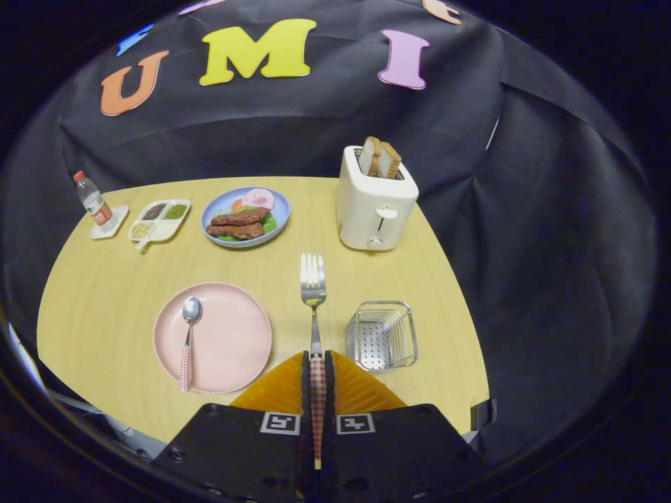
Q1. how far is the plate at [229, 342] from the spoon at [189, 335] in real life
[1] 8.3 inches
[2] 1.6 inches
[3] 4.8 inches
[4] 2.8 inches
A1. [4] 2.8 inches

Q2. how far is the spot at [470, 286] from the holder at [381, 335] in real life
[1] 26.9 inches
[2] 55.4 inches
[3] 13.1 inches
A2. [1] 26.9 inches

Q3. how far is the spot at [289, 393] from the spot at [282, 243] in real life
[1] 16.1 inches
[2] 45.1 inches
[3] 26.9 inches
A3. [1] 16.1 inches

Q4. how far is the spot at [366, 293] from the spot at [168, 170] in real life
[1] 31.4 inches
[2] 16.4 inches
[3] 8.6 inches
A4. [1] 31.4 inches

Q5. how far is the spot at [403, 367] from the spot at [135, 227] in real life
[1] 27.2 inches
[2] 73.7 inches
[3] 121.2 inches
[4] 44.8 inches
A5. [1] 27.2 inches

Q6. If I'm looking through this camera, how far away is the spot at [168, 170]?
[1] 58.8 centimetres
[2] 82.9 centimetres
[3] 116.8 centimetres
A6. [1] 58.8 centimetres

